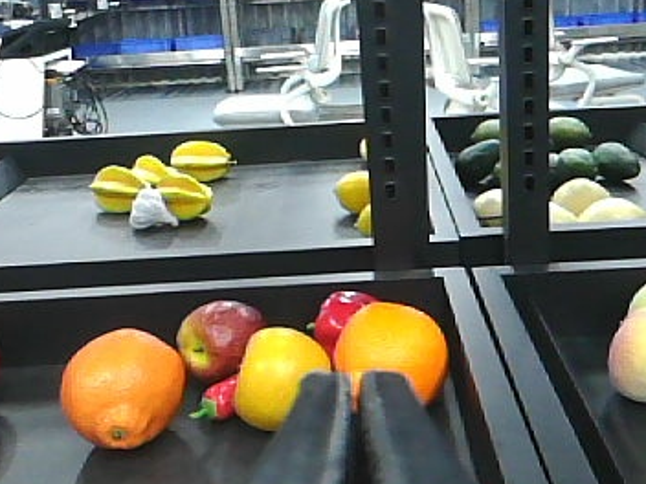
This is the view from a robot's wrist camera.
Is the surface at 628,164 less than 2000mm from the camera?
Yes
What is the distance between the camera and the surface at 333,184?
1479mm
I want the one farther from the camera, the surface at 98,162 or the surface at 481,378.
The surface at 98,162
